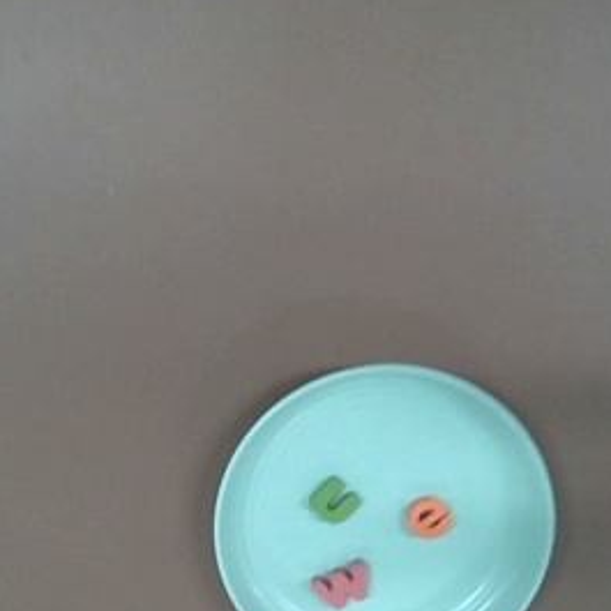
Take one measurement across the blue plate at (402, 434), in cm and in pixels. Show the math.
Real size ≈ 19.7 cm
Opposite edges: (215, 524), (554, 524)
Size in the image = 554 − 215 = 339 px
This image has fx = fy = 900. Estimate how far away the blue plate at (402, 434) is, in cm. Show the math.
Depth = focal length × real size / size in the image = 900 × 19.7 / 339 = 52.3 cm
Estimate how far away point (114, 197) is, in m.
0.50
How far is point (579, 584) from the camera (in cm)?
55.2
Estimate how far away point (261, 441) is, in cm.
51.2
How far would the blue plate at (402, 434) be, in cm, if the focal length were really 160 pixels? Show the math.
Depth = focal length × real size / size in the image = 160 × 19.7 / 339 = 9.3 cm
